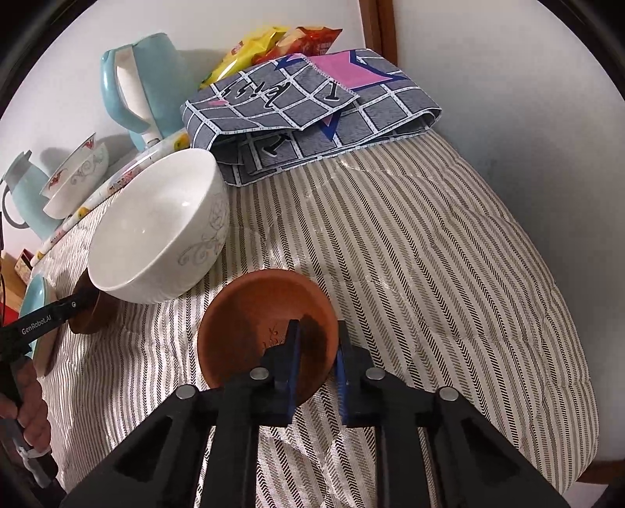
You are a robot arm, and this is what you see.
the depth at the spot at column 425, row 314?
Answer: 12.7 cm.
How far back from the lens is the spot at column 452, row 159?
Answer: 19.1 cm.
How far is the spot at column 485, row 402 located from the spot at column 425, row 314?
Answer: 6.6 cm.
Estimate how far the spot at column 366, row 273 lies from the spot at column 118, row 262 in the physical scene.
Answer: 18.1 cm.
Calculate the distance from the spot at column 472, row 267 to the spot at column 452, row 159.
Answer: 12.3 cm.
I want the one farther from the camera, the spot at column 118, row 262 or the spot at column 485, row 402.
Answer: The spot at column 118, row 262.
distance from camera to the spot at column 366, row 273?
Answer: 14.5 cm.
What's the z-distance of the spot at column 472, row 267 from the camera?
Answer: 13.5 cm.
